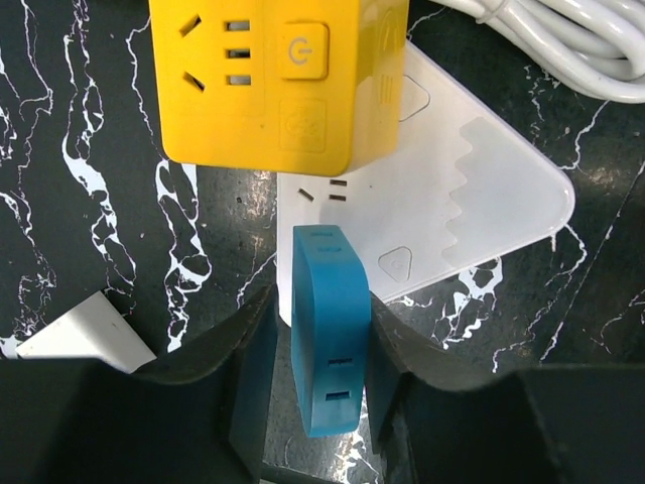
Tearing strips off a print of this image starting at its bottom, which of the yellow cube adapter at 272,85 or the white power strip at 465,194 is torn away first? Answer in JSON.
=> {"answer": "the white power strip"}
Project the centers of the yellow cube adapter at 272,85 and the white power strip onto the image's horizontal axis. Which end of the resulting interval, right or left, comes from the yellow cube adapter at 272,85? Answer in JSON.
=> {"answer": "left"}
If a loop walks image rows from top to bottom, which of the blue plug adapter at 333,303 or the yellow cube adapter at 272,85 does it hit last? Answer in JSON.
=> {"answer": "the blue plug adapter"}
If I exchange the positions of the white power strip and the blue plug adapter at 333,303, which way does the white power strip travel in this photo, left or right? Answer in JSON.
=> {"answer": "left"}
Is `depth(the white power strip) - depth(the yellow cube adapter at 272,85)` negative or positive? Answer in JSON.
=> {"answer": "positive"}
Suppose the image is mirrored top-to-bottom; is the blue plug adapter at 333,303 then positioned lower in it than the white power strip? Answer in JSON.
=> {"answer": "no"}
